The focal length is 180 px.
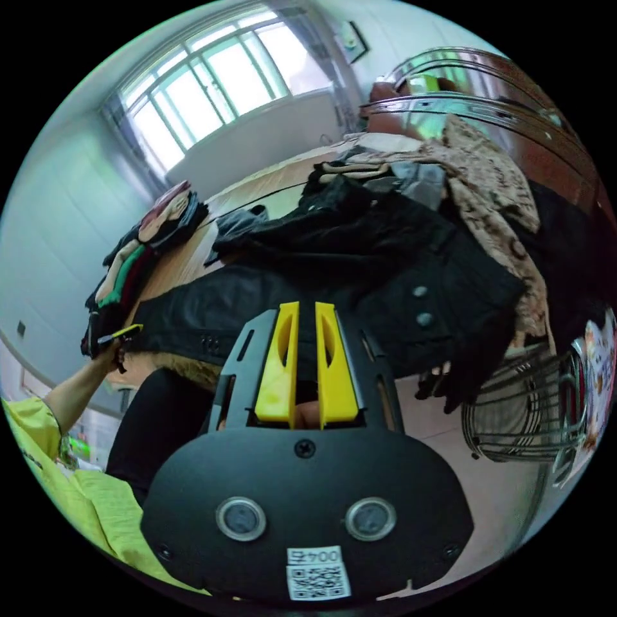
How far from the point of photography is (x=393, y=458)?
41 millimetres

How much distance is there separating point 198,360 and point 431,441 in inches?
36.88

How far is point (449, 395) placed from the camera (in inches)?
12.36

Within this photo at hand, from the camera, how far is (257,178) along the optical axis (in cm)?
115.8

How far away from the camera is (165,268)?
30.94 inches

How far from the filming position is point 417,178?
28.4 centimetres

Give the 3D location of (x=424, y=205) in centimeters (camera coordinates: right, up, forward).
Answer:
(22.7, 21.9, 27.8)

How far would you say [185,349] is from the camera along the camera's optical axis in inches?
14.60

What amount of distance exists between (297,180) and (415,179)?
0.705 m

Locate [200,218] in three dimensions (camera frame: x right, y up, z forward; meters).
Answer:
(-0.729, 0.648, 0.972)

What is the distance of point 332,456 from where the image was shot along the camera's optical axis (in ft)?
0.142

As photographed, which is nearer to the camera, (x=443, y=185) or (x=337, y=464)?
(x=337, y=464)

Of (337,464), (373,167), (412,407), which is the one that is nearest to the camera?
(337,464)

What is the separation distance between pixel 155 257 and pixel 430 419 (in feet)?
5.971

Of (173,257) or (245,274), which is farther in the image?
(173,257)

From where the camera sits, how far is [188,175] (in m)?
1.637

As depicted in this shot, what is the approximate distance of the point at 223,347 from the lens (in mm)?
332

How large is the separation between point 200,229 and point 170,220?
0.634 feet

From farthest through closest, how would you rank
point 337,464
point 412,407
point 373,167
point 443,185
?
point 412,407, point 373,167, point 443,185, point 337,464

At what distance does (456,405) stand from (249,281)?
57.8cm

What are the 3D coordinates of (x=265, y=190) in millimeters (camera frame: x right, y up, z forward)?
(-251, 699, 855)

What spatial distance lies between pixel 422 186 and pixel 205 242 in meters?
0.853

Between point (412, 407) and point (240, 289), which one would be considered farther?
point (412, 407)
